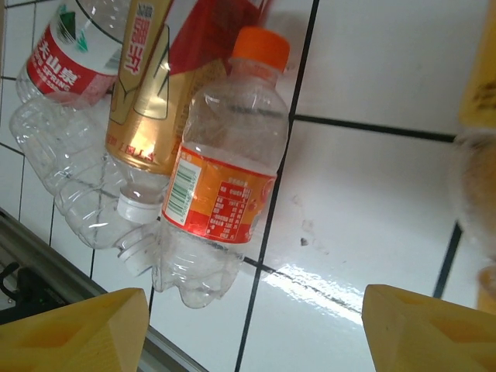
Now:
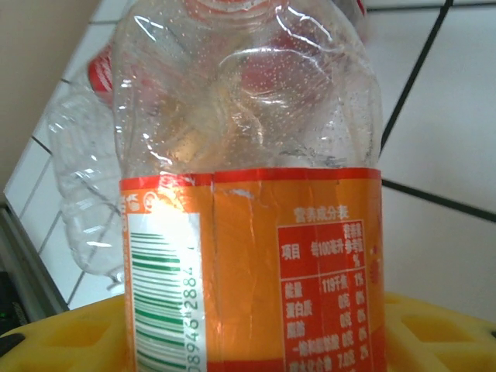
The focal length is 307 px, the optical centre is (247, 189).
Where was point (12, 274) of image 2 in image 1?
[33, 267]
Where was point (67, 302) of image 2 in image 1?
[90, 276]
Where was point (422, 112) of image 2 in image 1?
[324, 50]
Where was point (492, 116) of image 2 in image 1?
[373, 43]
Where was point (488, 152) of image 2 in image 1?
[374, 75]
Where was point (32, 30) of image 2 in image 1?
out of view
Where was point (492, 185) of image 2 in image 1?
[379, 102]
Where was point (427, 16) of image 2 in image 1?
out of view
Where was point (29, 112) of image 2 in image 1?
out of view
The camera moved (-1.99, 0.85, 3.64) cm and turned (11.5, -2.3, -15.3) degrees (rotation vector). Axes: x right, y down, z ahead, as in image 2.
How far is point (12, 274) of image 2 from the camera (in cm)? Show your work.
Match in image 1: (33, 267)
Lens distortion: small
Without the rotation = (33, 267) rotated by (-11.5, 2.3, 15.3) degrees = (19, 271)
Shift in x = 19 - 12 = 7 px, too small to triangulate
Estimated depth ≈ 36.7 cm
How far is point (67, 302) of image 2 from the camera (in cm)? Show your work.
Match in image 1: (90, 276)
Lens distortion: small
Without the rotation = (90, 276) rotated by (-11.5, 2.3, 15.3) degrees = (69, 297)
Shift in y = 297 - 302 = -5 px, too small to triangulate
Estimated depth ≈ 28.0 cm
